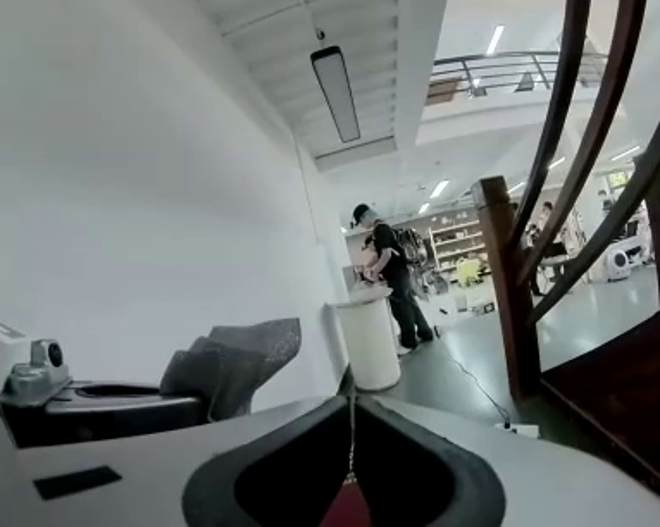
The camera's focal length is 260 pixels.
The depth of pixel (504, 293) is 1.2 m.
The depth of pixel (255, 114) is 1.7 m.
The depth of pixel (199, 350) is 0.2 m.
The depth of pixel (238, 135) is 1.4 m.
